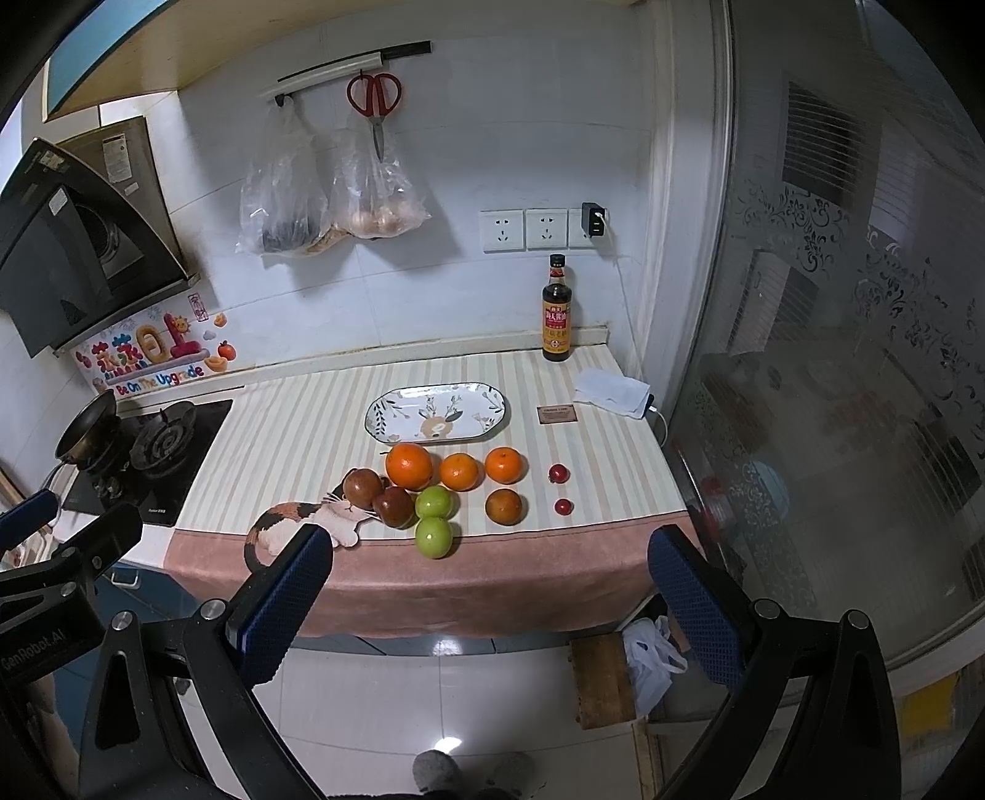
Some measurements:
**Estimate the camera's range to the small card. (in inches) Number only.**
29.2

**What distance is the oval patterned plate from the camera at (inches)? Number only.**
28.9

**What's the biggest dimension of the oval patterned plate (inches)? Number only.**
11.2

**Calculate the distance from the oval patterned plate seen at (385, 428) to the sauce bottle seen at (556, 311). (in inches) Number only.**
16.7

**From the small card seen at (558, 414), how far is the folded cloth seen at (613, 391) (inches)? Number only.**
5.0

